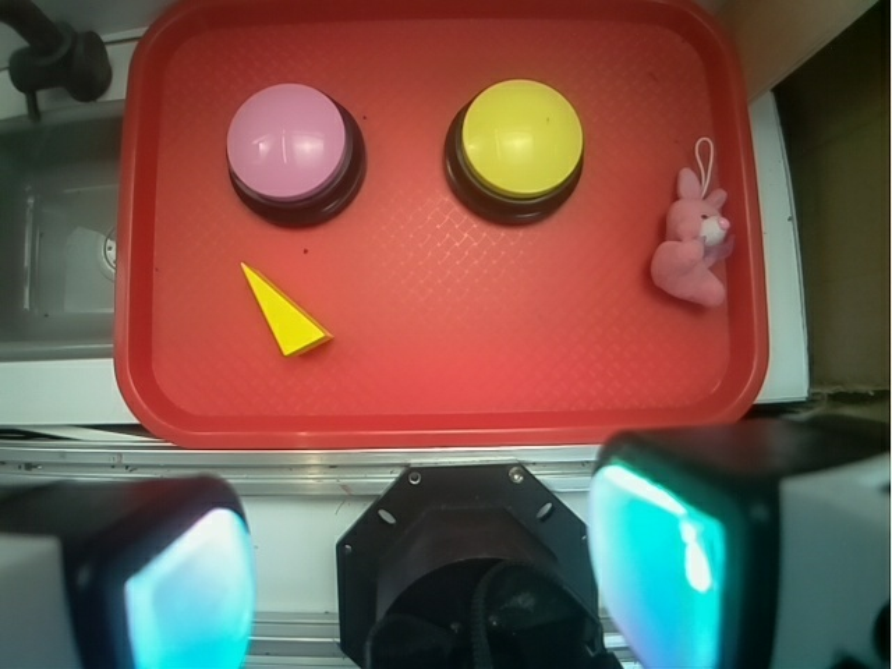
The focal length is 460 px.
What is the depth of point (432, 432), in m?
0.283
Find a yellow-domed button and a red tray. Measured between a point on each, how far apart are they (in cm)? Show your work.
Yellow-domed button: pixel (523, 137), depth ≈ 26.9 cm
Red tray: pixel (446, 404), depth ≈ 29.7 cm
Difference in the image plane ≈ 16.8 cm
Depth difference = 29.7 − 26.9 = 2.8 cm
Straight-line distance = √(difference in the image plane² + depth difference²) = √(16.8² + 2.8²) = 17.0 cm
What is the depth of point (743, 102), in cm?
29.6
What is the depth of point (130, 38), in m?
0.312
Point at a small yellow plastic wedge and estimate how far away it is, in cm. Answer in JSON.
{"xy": [286, 314], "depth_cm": 28.5}
